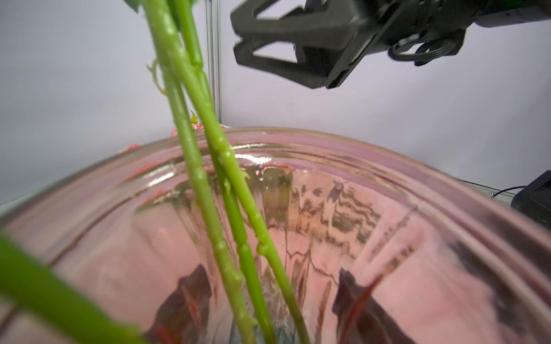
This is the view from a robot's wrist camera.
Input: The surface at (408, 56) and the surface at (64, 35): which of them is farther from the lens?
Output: surface at (64, 35)
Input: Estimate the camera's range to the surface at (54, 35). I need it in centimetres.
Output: 32.7
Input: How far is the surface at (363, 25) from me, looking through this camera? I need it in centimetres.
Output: 12.8
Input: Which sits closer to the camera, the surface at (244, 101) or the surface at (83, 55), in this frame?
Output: surface at (83, 55)
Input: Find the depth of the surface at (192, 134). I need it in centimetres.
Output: 6.3
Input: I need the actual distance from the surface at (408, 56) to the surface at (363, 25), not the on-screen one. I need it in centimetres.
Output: 8.8
